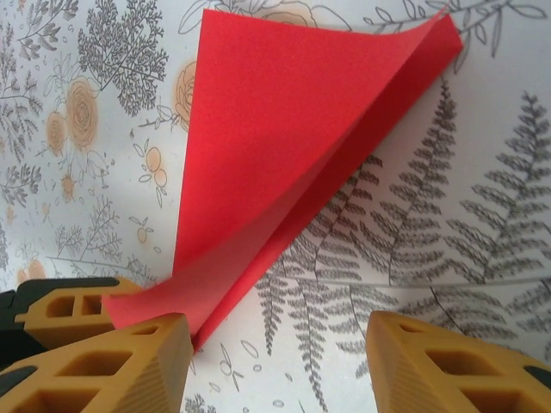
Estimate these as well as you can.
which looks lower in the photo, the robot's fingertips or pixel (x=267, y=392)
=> pixel (x=267, y=392)
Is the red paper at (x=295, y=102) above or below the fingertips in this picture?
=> above
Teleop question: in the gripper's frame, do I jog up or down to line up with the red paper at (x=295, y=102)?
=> up
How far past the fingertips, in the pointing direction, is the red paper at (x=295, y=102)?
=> 4.3 cm
